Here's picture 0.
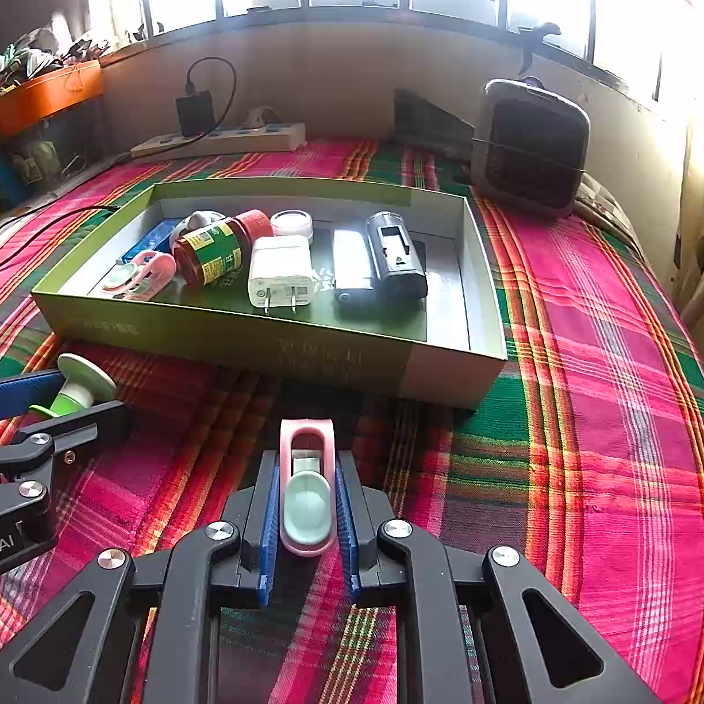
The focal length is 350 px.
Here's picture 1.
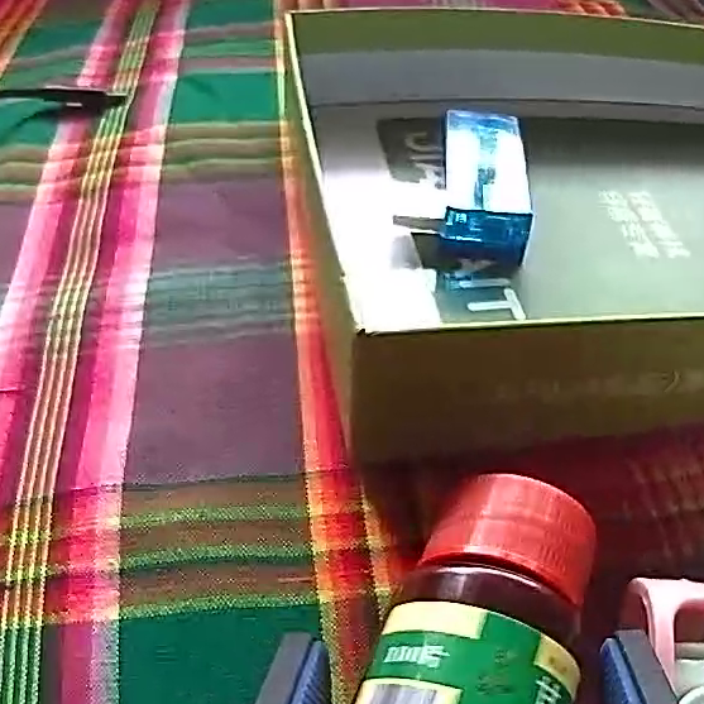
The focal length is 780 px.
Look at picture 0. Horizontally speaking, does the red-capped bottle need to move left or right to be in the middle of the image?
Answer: right
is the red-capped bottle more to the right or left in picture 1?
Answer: right
